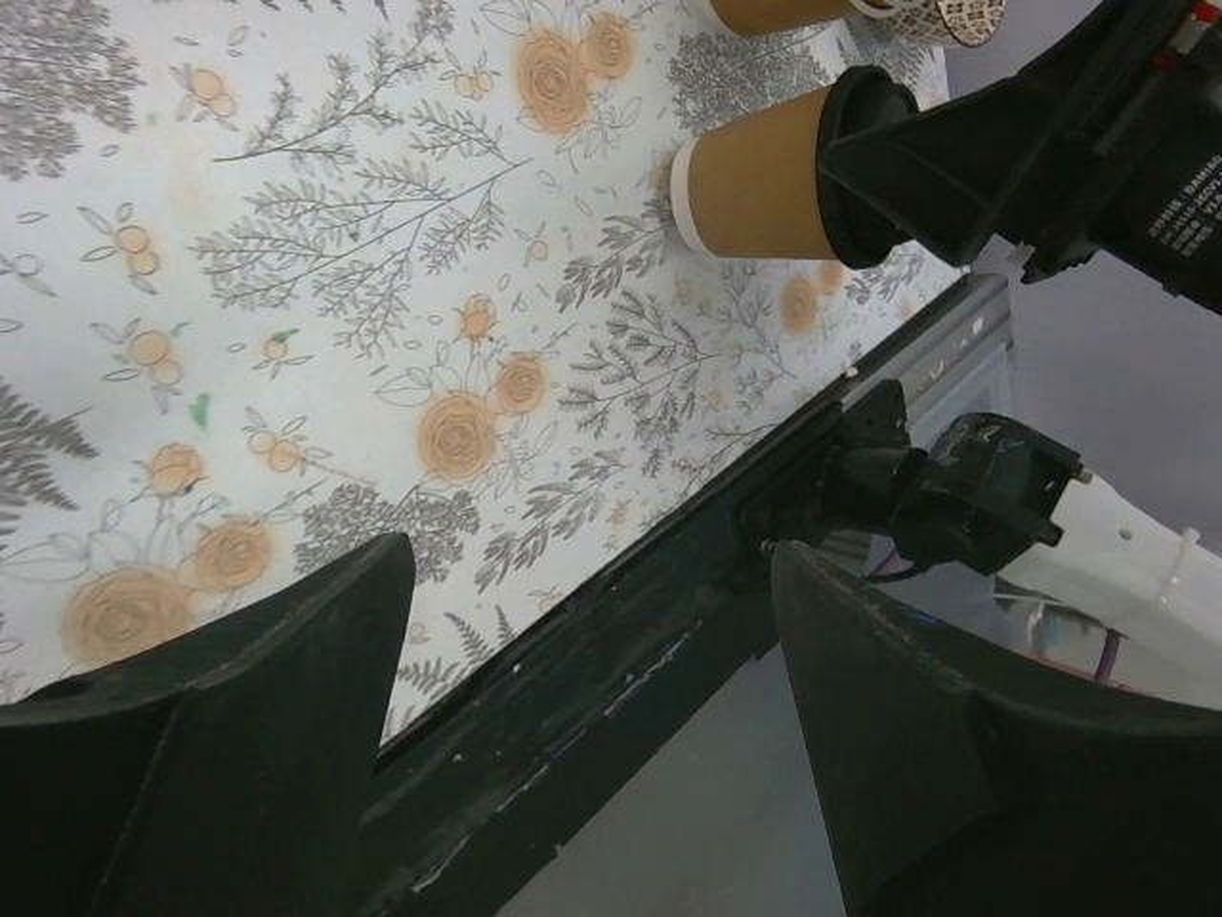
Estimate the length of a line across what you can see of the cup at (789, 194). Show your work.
Physical size ~ 7.2 cm
Edge pixels: (784, 258), (798, 96)
Size in the image = sqrt((798 - 784)**2 + (258 - 96)**2) = 163 px
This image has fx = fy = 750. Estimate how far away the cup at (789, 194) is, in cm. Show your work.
Distance = focal length * physical size / size in the image = 750 * 7.2 / 163 = 33.1 cm
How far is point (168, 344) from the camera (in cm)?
26.5
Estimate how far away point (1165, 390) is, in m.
0.619
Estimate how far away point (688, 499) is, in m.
0.450
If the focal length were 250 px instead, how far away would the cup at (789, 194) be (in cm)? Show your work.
Distance = focal length * physical size / size in the image = 250 * 7.2 / 163 = 11.0 cm
